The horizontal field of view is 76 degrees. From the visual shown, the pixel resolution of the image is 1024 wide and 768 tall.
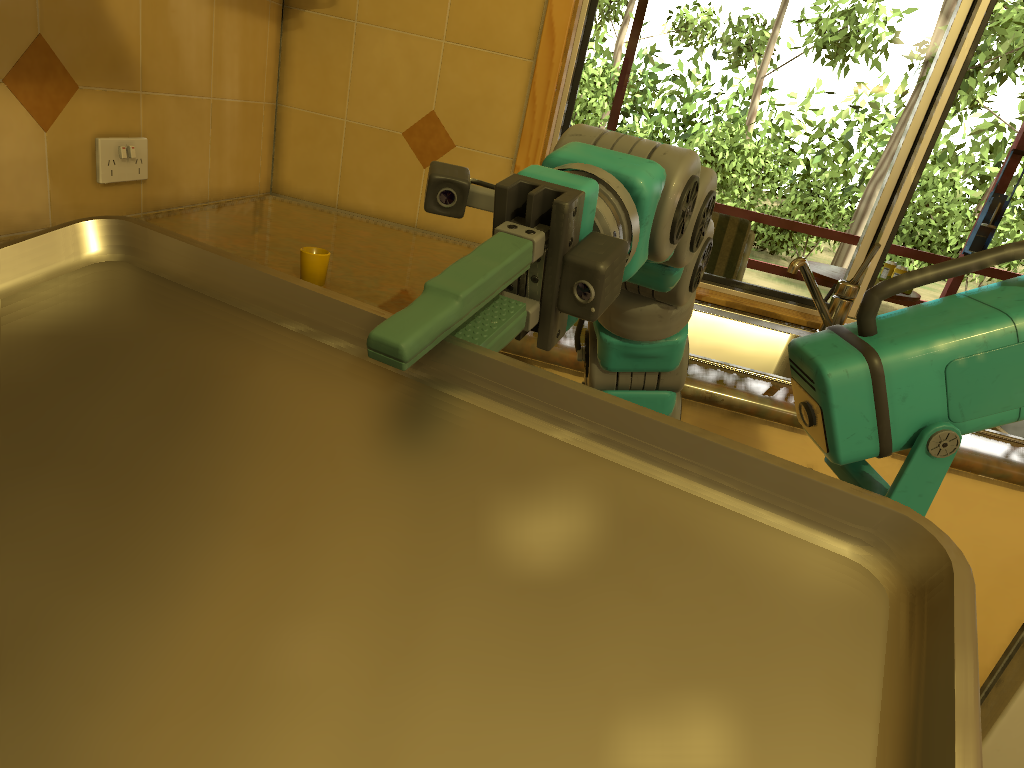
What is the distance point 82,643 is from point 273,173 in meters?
1.637

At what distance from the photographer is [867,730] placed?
0.162 m

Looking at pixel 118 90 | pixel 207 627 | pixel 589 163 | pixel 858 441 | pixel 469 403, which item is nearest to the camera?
pixel 207 627

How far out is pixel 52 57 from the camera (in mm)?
942

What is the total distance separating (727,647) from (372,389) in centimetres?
15.3

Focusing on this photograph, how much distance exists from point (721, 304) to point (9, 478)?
1496 millimetres

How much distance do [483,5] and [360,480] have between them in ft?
4.798

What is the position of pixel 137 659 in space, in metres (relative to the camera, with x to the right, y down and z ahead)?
(-0.093, 0.068, 0.163)

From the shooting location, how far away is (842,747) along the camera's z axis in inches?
6.21

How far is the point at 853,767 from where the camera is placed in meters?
0.154

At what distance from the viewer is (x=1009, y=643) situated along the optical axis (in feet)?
3.606

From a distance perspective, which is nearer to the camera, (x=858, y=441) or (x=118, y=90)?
(x=858, y=441)

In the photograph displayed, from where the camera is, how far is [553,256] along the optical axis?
312mm

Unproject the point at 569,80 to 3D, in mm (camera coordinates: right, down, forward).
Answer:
(130, -689, 1492)

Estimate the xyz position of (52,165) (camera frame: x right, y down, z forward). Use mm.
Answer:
(-692, -329, 990)

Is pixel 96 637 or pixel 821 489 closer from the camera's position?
pixel 96 637

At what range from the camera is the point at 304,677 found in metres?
0.162

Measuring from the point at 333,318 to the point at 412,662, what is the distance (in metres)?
0.156

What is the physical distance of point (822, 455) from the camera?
1039 mm

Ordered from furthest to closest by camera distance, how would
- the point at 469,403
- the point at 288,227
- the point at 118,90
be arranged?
the point at 288,227, the point at 118,90, the point at 469,403

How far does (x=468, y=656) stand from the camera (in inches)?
6.68

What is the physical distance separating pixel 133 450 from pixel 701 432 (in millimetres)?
191
